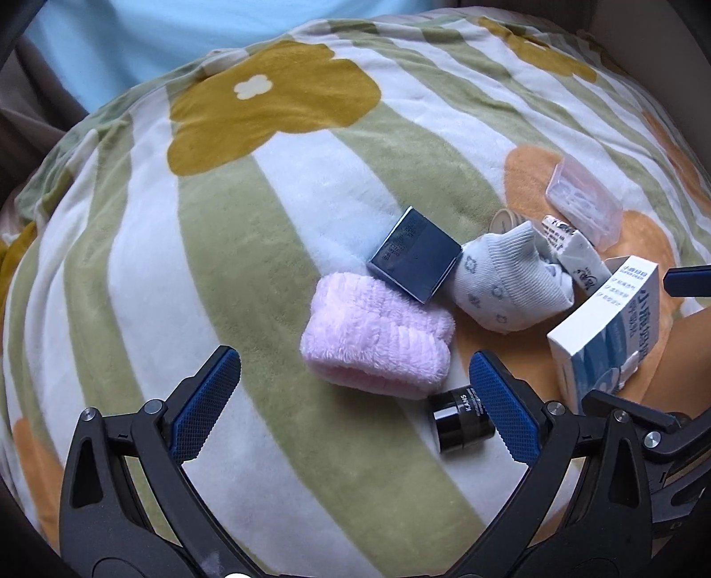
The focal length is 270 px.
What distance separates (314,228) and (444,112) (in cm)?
17.4

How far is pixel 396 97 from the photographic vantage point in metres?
0.23

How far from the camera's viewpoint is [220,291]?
0.16 meters

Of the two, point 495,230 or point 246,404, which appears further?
point 495,230

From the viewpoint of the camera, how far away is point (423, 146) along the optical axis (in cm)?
19.3

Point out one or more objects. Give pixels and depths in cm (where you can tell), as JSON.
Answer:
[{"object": "white-blue carton", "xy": [609, 338]}, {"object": "pink fluffy cloth", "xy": [377, 347], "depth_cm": 11.9}, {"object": "clear plastic case", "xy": [584, 200]}, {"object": "dark blue box", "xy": [416, 262], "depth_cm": 13.9}, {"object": "light blue wall", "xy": [133, 39]}, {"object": "black jar", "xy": [463, 420], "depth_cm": 11.7}]

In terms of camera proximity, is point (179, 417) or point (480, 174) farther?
point (480, 174)

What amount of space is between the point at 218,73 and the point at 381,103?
0.852 ft

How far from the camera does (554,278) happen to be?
4.77 inches

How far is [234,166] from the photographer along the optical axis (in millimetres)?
196

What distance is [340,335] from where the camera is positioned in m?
0.12

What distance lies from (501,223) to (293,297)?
140 mm

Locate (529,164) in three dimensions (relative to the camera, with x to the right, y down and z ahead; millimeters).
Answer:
(153, -97, 191)

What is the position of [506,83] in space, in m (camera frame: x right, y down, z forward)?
(0.208, -0.265, 0.266)

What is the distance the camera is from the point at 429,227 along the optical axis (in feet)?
0.46

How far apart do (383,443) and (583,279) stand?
14.9cm

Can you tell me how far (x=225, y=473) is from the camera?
4.30 inches

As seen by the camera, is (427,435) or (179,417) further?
(427,435)
